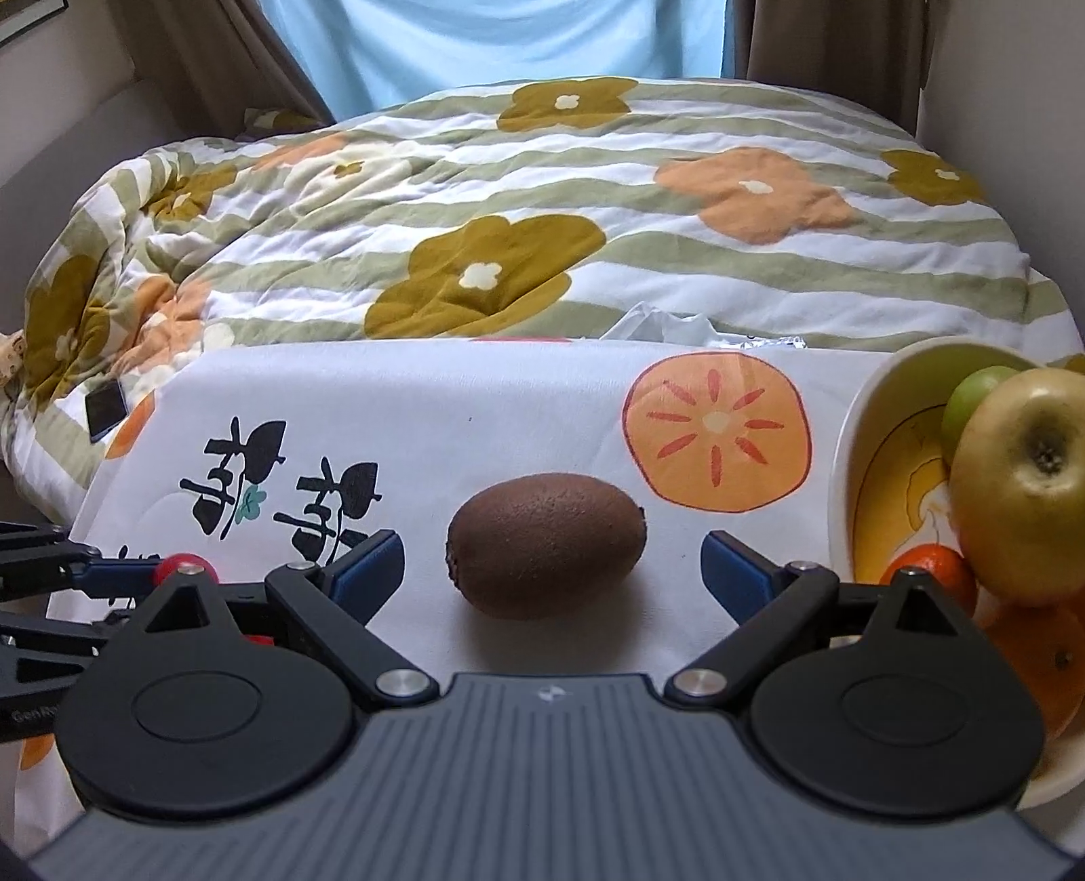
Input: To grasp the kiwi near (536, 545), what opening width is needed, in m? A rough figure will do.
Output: 0.05 m
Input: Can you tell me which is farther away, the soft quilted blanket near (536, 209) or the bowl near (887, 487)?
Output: the soft quilted blanket
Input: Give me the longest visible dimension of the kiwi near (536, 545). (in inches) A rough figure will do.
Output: 3 in
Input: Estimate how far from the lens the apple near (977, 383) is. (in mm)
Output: 149 mm
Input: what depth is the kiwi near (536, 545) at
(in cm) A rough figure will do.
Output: 16 cm
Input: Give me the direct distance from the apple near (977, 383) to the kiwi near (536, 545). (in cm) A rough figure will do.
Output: 19 cm
